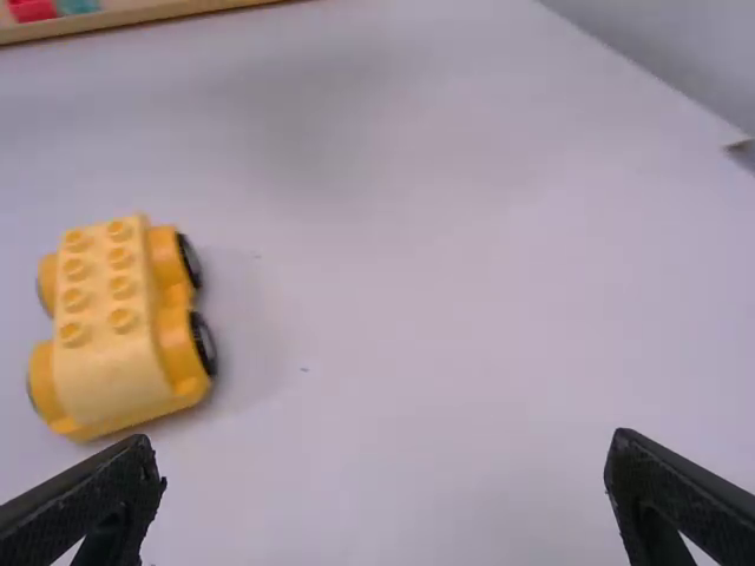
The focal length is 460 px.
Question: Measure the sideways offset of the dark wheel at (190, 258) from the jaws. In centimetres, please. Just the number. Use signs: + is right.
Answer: -8.5

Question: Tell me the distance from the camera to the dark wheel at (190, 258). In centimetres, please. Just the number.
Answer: 20.5

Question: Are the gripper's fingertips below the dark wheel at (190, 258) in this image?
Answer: yes

